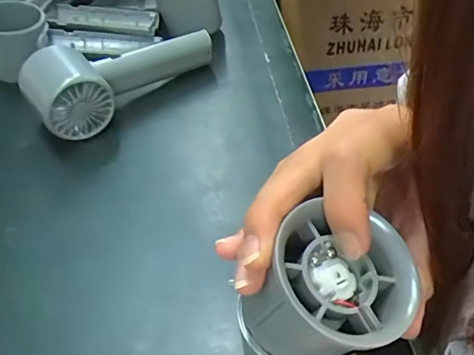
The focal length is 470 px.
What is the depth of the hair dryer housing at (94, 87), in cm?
38.1
